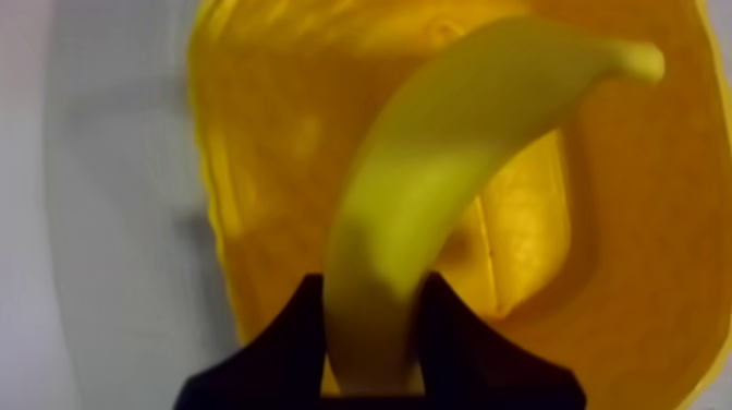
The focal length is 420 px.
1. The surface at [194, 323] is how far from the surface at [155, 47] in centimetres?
roughly 21.5 centimeters
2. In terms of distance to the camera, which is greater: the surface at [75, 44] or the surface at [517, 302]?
the surface at [75, 44]
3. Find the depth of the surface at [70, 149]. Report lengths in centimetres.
roughly 30.8 centimeters
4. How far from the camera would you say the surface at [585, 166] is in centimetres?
roughly 21.4 centimeters
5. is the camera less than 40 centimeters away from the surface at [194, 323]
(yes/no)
yes
